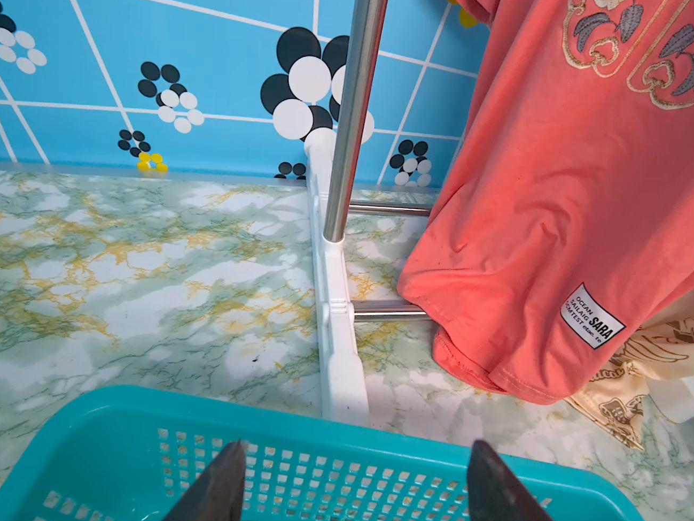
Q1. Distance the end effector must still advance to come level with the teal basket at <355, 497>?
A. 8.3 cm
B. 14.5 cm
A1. A.

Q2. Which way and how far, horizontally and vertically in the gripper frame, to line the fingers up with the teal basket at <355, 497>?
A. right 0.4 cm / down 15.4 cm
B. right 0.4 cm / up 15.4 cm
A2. A.

